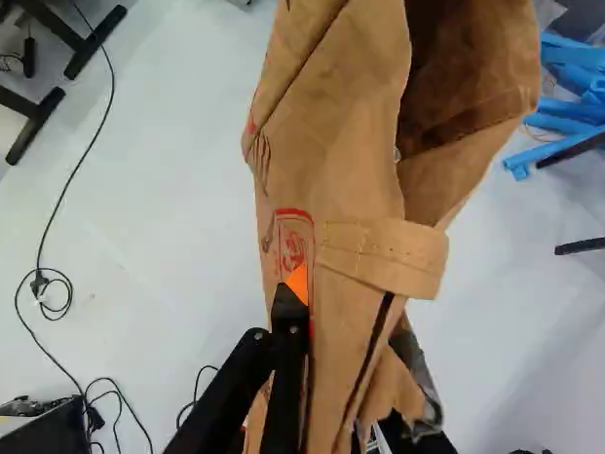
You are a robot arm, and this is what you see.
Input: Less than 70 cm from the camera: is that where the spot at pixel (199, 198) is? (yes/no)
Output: No
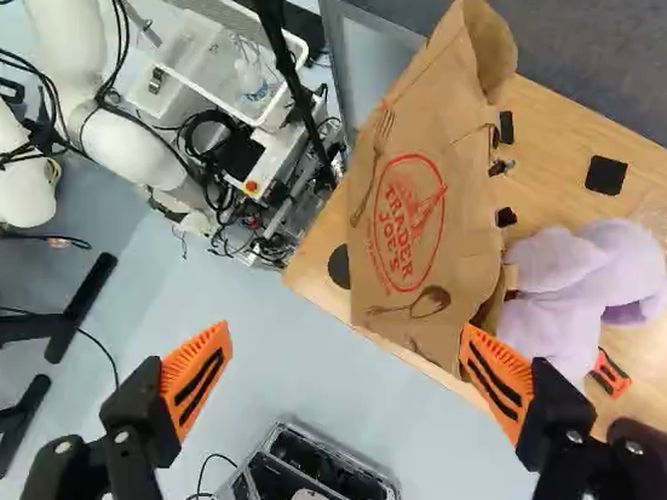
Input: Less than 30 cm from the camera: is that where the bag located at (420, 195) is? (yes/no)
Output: No
